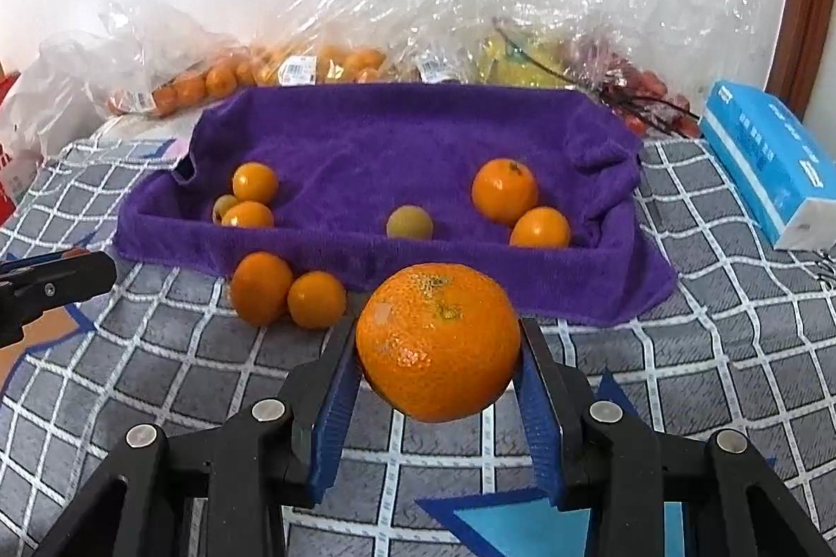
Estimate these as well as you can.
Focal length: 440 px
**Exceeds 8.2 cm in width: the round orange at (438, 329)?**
No.

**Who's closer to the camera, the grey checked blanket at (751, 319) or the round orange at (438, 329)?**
round orange

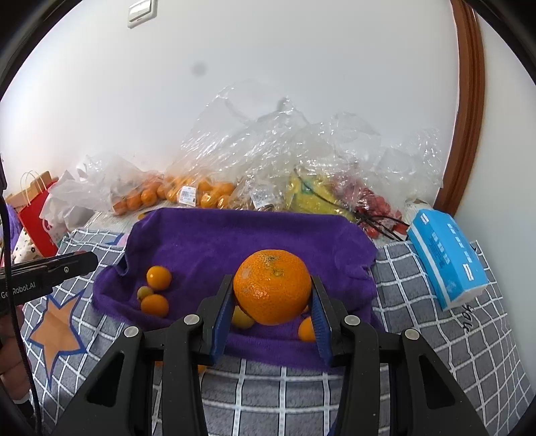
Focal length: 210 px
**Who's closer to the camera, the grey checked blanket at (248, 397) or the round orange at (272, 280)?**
round orange

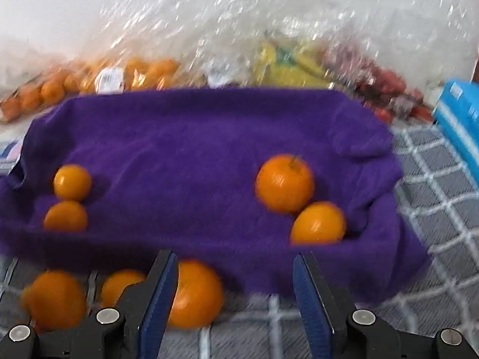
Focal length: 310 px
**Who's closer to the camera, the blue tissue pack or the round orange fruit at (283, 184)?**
round orange fruit

